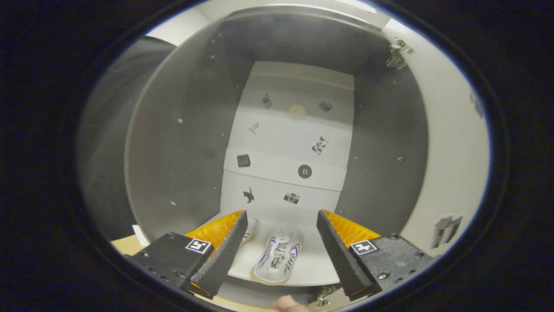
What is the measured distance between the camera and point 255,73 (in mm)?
381

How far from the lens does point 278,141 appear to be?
36.6 centimetres

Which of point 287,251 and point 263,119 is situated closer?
point 287,251

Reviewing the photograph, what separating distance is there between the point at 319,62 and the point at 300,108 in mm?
216

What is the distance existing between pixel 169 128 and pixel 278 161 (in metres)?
0.272

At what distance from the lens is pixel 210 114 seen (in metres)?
0.263

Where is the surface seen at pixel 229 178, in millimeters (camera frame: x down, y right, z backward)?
(67, -144, -369)

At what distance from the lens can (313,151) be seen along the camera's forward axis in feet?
1.183

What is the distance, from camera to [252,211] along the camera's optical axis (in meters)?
0.362

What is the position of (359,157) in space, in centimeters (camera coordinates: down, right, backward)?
(-0.1, 18.7, -29.6)

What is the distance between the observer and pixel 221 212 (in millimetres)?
369

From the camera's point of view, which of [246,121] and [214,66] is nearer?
[214,66]

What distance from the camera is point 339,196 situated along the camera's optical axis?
0.350 meters

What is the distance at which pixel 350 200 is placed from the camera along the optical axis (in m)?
0.285

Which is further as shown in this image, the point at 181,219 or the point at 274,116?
the point at 274,116

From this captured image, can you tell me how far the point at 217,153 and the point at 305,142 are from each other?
233mm

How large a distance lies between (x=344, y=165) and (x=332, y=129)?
11.7 centimetres
